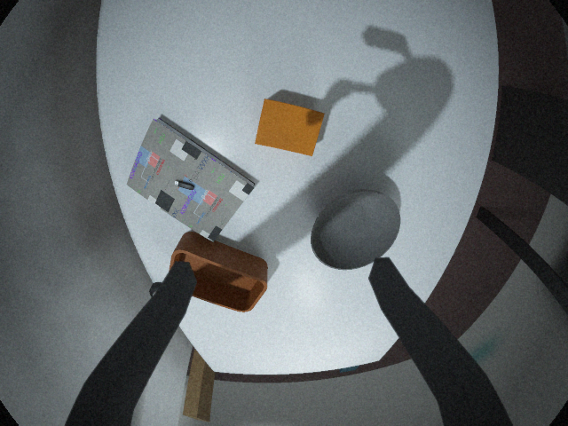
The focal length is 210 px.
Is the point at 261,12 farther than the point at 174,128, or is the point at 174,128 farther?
the point at 174,128

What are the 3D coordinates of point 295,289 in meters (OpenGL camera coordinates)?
(0.027, -0.188, -0.494)

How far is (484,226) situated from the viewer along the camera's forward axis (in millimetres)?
1557

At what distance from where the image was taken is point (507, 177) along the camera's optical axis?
50.10 inches

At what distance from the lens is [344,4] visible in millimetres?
208

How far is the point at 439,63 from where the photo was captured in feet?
0.806

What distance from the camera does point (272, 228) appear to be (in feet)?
1.321

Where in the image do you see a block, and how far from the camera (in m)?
(288, 127), 0.261 m

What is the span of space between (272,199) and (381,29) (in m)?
0.359

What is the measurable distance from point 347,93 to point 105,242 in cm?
68.3

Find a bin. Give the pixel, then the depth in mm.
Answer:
(221, 280), 465 mm

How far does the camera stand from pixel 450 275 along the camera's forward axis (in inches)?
73.96

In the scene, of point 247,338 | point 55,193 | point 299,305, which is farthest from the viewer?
point 247,338

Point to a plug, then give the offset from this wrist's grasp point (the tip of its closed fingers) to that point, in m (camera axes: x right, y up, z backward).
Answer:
(185, 185), offset (-0.164, 0.077, -0.221)

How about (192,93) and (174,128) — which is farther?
(174,128)

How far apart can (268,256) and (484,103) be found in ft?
1.994

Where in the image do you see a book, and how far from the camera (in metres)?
(192, 167), 0.316 metres

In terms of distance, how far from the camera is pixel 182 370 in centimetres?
75.9

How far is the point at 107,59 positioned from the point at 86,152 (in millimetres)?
267

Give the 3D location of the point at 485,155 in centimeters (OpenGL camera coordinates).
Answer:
(49.2, 13.9, -33.4)

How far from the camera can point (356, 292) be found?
1.695ft

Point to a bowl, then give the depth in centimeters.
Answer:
(355, 229), 40.8 centimeters
